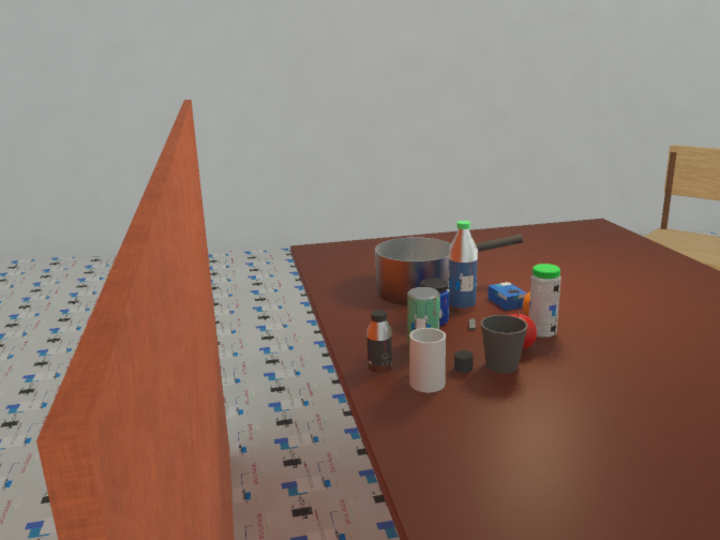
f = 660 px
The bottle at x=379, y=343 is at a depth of 1.27m.
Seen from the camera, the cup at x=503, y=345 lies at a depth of 1.24m.
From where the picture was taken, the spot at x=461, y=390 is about 1.21m away.
